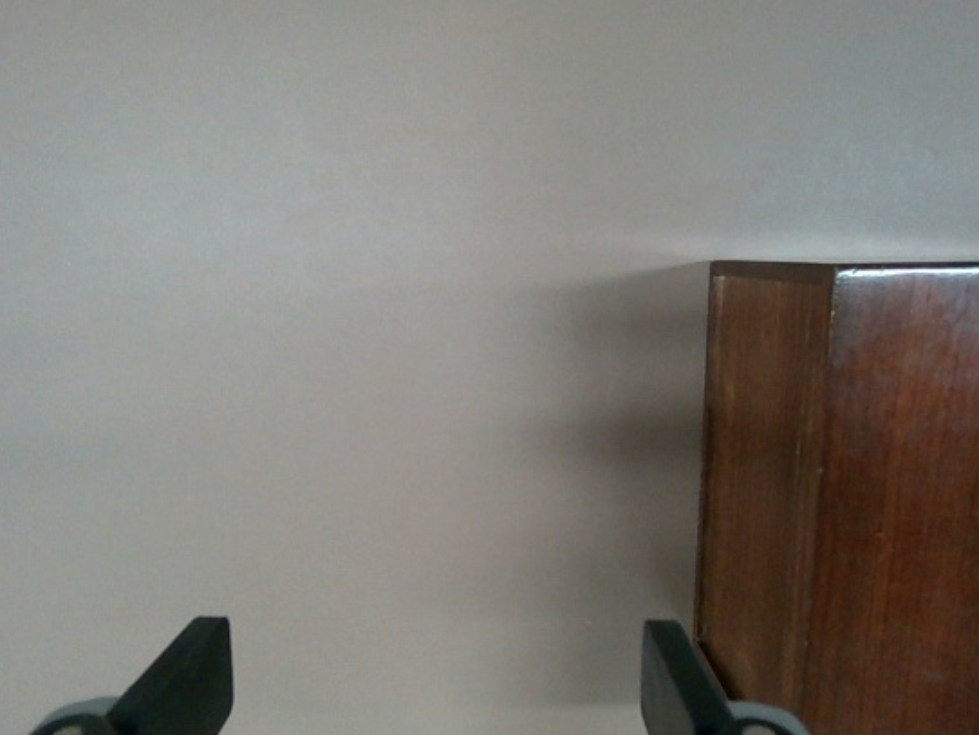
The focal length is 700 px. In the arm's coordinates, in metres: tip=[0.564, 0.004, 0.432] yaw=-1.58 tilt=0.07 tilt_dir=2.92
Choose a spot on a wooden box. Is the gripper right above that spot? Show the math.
Wooden box: pixel (875, 591)
Going straight down, the gripper lands at: (476, 386)
Error right in the picture ≈ 0.232 m
Error up in the picture ≈ -0.093 m
Picture right, in the arm's axes = (cos(yaw), sin(yaw)) = (cos(-1.58), sin(-1.58)) = (-0.009, -1.000)
Picture up, in the arm's axes = (-sin(yaw), cos(yaw)) = (1.000, -0.009)
Move = error right * picture right + error up * picture up = 0.232 * (-0.009, -1.000) + (-0.093) * (1.000, -0.009) = (-0.095, -0.231) m
Target = tip + move = (0.564, 0.004) + (-0.095, -0.231) = (0.469, -0.227) m
Distance to move = sqrt((-0.095)^2 + (-0.231)^2) = 0.250 m
Lined up (within 0.02 m)? 0.250 >= 0.02, so no
